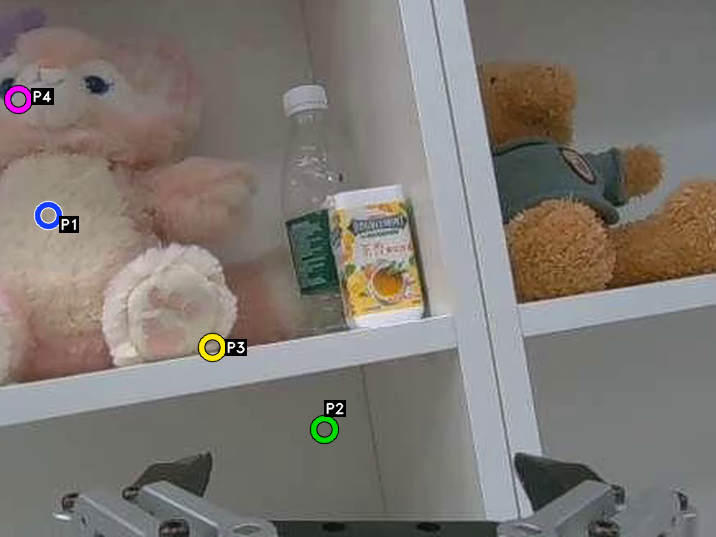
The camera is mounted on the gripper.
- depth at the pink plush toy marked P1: 397 millimeters
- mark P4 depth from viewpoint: 417 millimeters
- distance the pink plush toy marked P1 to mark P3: 146 millimeters
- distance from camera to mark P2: 554 millimeters
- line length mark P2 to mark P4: 345 millimeters
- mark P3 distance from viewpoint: 348 millimeters
